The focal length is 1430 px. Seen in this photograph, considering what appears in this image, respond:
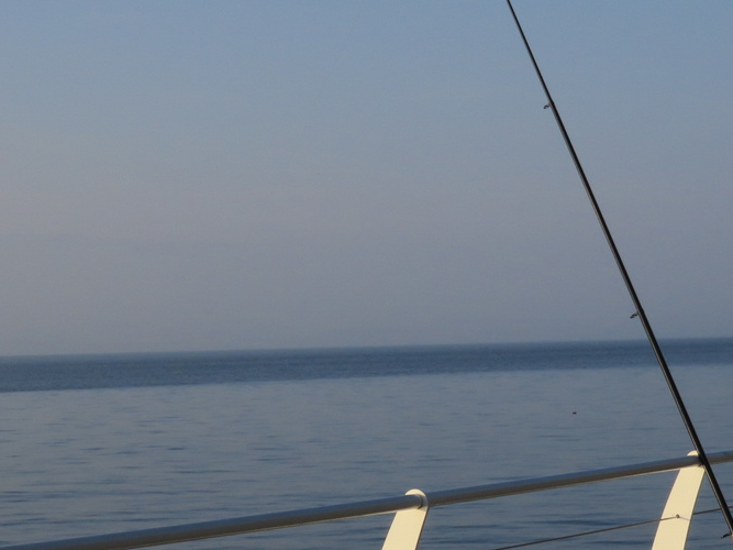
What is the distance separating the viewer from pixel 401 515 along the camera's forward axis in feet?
12.0

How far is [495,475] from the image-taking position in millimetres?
30822

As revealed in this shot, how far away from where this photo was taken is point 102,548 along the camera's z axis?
290 centimetres

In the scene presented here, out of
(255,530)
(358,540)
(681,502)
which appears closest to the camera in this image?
(255,530)

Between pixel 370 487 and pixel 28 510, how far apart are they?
6552 millimetres

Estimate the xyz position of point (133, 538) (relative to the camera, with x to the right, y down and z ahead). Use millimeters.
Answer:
(-469, 535, 3011)

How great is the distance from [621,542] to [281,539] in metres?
5.26

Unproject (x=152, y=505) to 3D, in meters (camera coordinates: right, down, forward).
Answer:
(-4.00, 4.34, 27.88)

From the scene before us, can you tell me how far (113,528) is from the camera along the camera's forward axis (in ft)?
82.6

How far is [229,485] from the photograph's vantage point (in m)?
31.1

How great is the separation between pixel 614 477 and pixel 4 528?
23207mm

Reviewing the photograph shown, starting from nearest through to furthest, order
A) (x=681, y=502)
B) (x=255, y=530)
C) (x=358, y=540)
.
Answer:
(x=255, y=530), (x=681, y=502), (x=358, y=540)

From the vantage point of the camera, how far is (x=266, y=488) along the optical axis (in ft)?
98.7

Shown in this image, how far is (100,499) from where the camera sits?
97.7 feet

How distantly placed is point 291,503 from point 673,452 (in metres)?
11.7

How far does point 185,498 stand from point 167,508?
1727 mm

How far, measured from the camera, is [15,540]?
25031 mm

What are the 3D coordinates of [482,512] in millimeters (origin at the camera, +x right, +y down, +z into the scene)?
(1942, 3928, 23837)

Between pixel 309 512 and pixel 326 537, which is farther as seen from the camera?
pixel 326 537

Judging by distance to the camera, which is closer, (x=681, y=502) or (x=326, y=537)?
(x=681, y=502)

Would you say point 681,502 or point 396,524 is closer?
point 396,524

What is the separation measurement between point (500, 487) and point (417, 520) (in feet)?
0.77

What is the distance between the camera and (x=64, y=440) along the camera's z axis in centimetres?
4921
